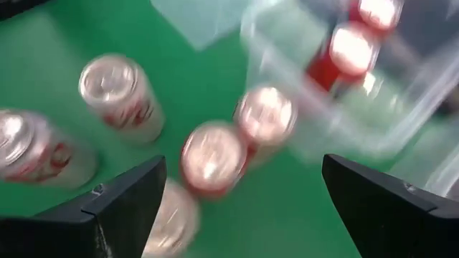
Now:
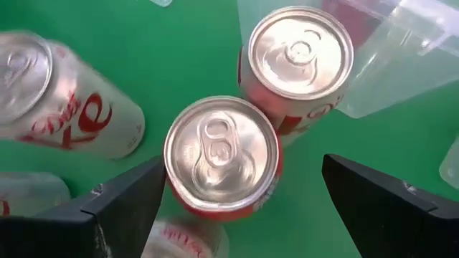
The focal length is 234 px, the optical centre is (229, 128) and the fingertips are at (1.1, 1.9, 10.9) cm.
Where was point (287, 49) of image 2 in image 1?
[261, 110]
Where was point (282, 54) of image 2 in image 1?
[258, 111]
